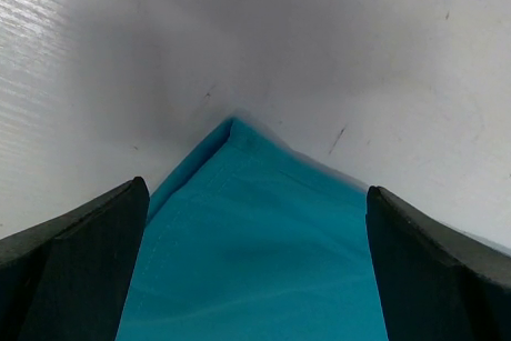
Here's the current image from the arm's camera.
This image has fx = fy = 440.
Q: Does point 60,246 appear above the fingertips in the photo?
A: no
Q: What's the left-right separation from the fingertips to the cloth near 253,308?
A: left: 0.5 centimetres
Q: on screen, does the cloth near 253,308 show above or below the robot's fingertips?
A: below
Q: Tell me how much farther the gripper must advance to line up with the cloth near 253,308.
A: about 0.6 centimetres
